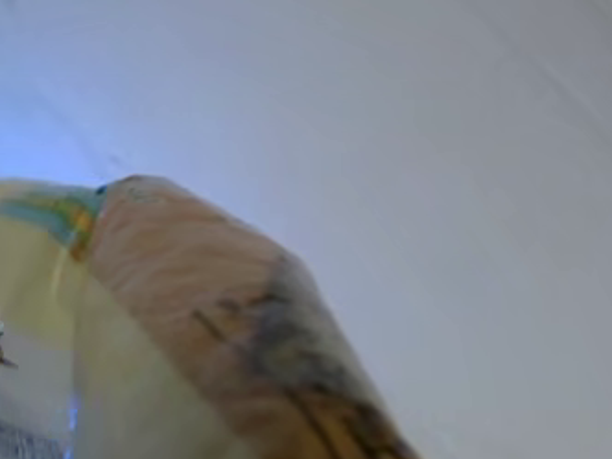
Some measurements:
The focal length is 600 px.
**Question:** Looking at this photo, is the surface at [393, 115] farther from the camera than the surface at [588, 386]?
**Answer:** no

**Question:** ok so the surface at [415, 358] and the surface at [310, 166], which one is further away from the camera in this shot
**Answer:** the surface at [415, 358]

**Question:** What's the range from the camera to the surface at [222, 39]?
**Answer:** 22.8cm

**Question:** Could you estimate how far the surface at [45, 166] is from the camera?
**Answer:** 24.4cm

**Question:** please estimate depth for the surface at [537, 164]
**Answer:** 25.5cm

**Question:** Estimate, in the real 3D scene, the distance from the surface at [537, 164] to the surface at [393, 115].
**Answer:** 6.2cm

